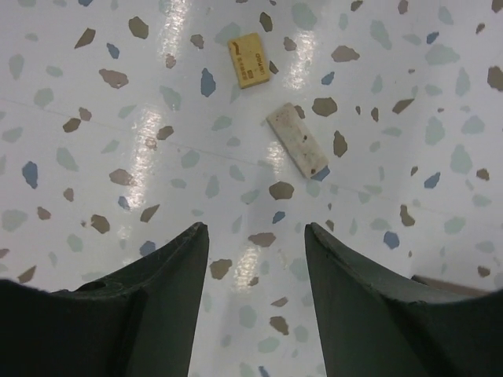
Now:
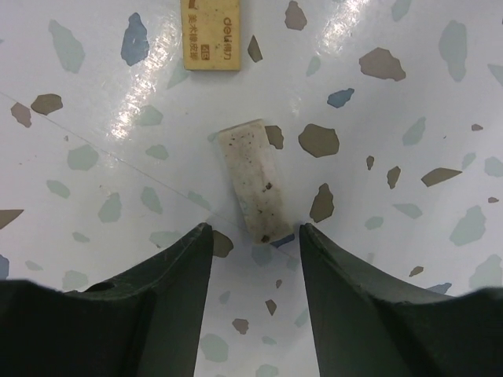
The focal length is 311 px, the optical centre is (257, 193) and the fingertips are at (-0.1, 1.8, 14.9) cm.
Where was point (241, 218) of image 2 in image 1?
[294, 165]
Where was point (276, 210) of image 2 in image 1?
[313, 151]
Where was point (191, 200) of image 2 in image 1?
[260, 166]
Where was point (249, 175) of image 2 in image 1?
[292, 134]
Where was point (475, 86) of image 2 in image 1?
[400, 49]
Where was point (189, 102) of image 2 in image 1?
[245, 107]
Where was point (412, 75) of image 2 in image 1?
[363, 54]
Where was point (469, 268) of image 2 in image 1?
[447, 157]
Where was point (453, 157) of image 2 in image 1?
[405, 92]
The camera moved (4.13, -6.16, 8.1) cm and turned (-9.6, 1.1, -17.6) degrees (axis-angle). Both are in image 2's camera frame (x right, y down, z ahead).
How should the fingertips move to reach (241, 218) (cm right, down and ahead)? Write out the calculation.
Match in image 1: (294, 165)
Lens distortion: small
Corrected for the turn = (294, 165) rotated by (9.6, -1.1, 17.6) degrees = (304, 124)
Disparity in y = 124 − 218 = -94 px
Pixels from centre = 124 − 193 = -69 px
Depth = (focal length × move down − pixels from centre × move ahead) / disparity = (311 × (-6.16) − (-69) × 8.1) / (-94) = (-1915.76 − (-558.9)) / (-94) = -1356.86 / (-94) = 14.4 cm
Right of the camera = (x − centre x) × depth / focal length = (241 − 257) × 14.4 / 311 = -0.7 cm
Down from the camera = (y − centre y) × depth / focal length = (218 − 193) × 14.4 / 311 = 1.2 cm
Offset = (right, down, depth) − fingertips = (-0.7, 1.2, 14.4) − (-0.1, 1.8, 14.9) = (-0.6, -0.6, -0.5) cm
If I closed now, would that point be between the fingertips? yes
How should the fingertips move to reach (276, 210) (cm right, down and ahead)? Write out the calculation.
Match in image 1: (313, 151)
Lens distortion: small
Corrected for the turn = (313, 151) rotated by (9.6, -1.1, 17.6) degrees = (327, 116)
Disparity in y = 116 − 210 = -94 px
Pixels from centre = 116 − 193 = -77 px
Depth = (focal length × move down − pixels from centre × move ahead) / disparity = (311 × (-6.16) − (-77) × 8.1) / (-94) = (-1915.76 − (-623.7)) / (-94) = -1292.06 / (-94) = 13.7 cm
Right of the camera = (x − centre x) × depth / focal length = (276 − 257) × 13.7 / 311 = 0.8 cm
Down from the camera = (y − centre y) × depth / focal length = (210 − 193) × 13.7 / 311 = 0.7 cm
Offset = (right, down, depth) − fingertips = (0.8, 0.7, 13.7) − (-0.1, 1.8, 14.9) = (0.9, -1.1, -1.2) cm
If I closed now, would that point be between the fingertips? maybe
